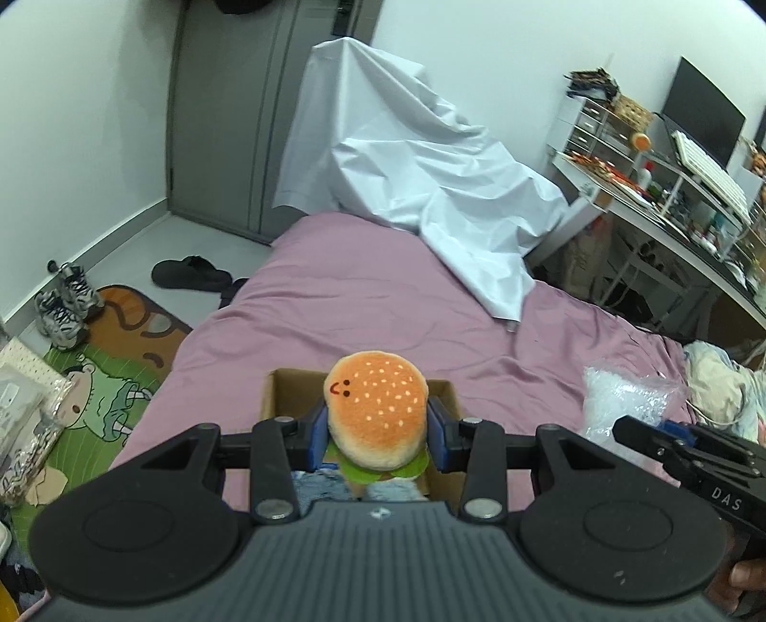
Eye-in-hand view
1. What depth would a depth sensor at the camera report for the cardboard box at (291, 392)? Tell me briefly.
Estimated at 29.0 cm.
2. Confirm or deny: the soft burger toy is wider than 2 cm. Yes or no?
yes
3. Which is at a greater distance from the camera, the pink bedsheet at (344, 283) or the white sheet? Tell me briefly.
That's the white sheet.
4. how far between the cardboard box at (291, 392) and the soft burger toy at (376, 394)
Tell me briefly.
Estimated: 17.6 cm.
